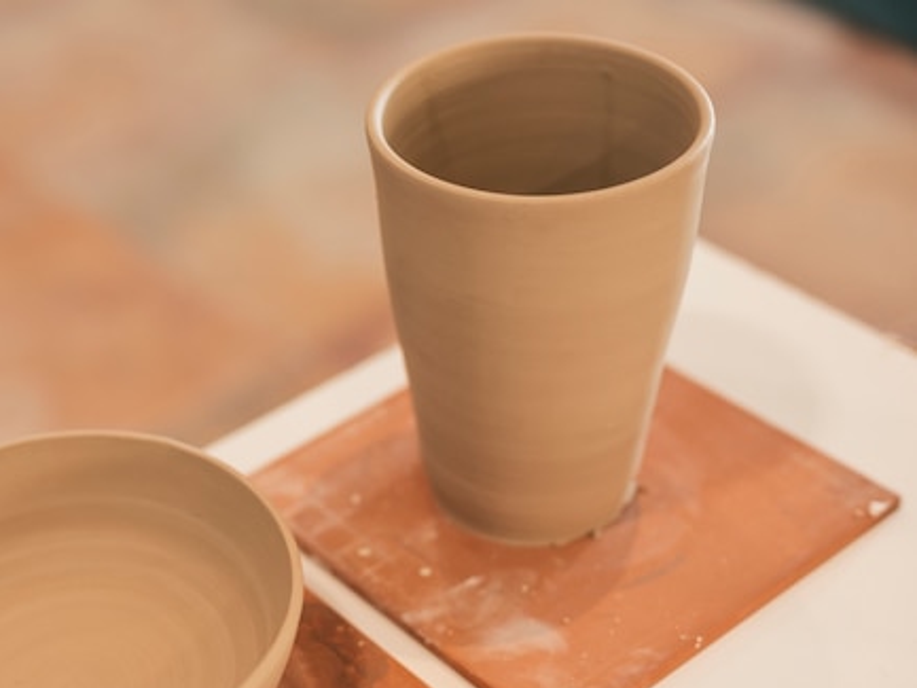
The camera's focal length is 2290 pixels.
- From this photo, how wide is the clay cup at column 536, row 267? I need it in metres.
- 0.08 metres
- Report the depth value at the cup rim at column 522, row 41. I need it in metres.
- 0.66 metres
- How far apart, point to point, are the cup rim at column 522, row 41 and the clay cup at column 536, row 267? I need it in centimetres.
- 9 centimetres
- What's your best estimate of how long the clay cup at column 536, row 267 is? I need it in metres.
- 0.14 metres
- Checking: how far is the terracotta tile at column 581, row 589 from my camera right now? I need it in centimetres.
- 65 centimetres
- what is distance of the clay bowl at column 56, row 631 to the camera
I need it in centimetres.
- 63 centimetres
